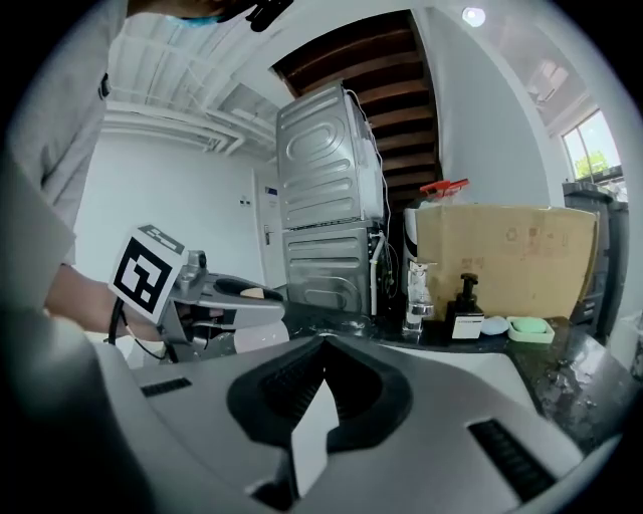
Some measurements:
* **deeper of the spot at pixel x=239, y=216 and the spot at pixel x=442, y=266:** the spot at pixel x=239, y=216
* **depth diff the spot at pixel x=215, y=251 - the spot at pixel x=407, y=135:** 0.46m
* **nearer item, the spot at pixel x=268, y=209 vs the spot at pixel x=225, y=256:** the spot at pixel x=225, y=256
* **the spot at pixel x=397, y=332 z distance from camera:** 0.32m
